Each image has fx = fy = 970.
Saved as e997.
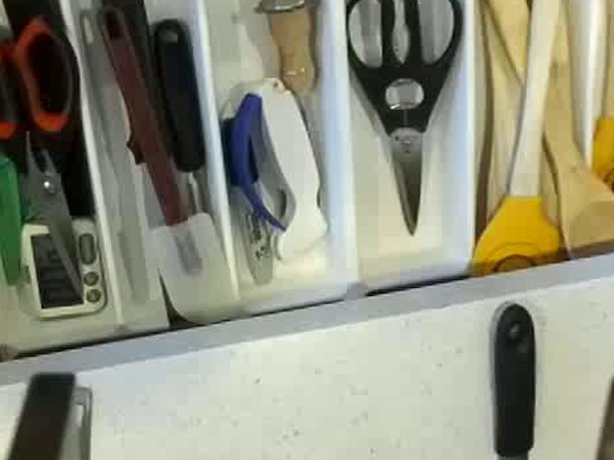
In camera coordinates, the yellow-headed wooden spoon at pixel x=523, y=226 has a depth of eighty centimetres.
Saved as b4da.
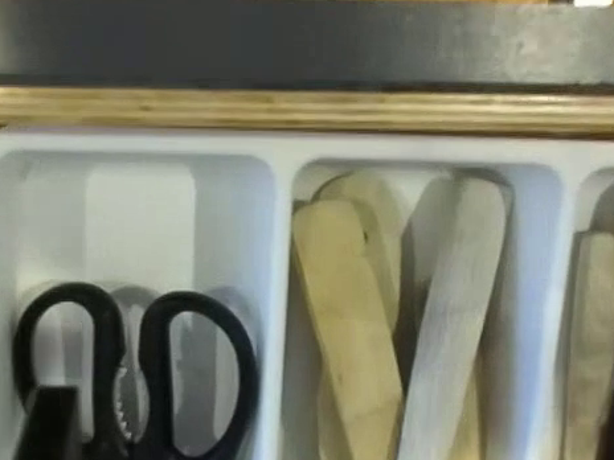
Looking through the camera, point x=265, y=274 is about thirty-three centimetres away.
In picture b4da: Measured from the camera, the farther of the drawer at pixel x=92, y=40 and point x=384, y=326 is point x=384, y=326.
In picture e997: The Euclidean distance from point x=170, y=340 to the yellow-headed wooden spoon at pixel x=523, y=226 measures thirty-one centimetres.
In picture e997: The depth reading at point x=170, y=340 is sixty-six centimetres.
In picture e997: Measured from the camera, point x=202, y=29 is sixty-nine centimetres away.
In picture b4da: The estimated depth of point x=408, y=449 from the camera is thirty-four centimetres.
